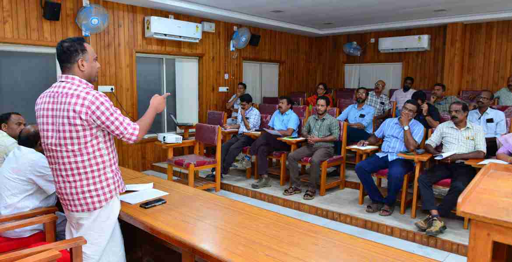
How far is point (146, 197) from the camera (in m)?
2.299
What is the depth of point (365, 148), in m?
4.102
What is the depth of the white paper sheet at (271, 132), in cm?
483.6
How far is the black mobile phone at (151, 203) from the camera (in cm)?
213.5
